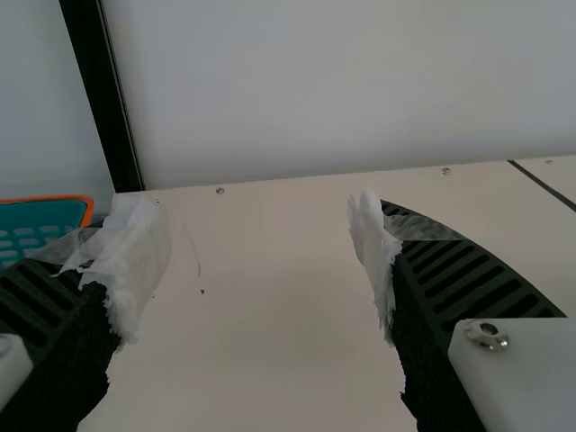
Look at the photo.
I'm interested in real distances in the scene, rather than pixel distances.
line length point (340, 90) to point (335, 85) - 13 millimeters
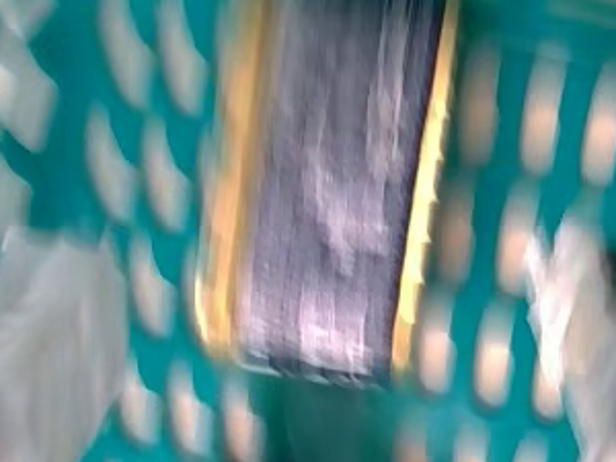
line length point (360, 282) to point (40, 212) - 100 millimeters
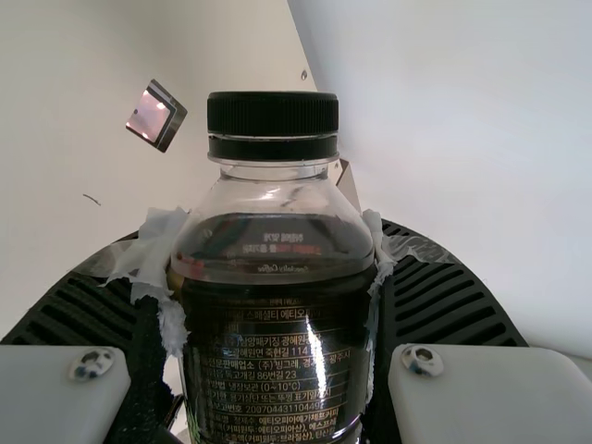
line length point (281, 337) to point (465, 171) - 702 millimeters
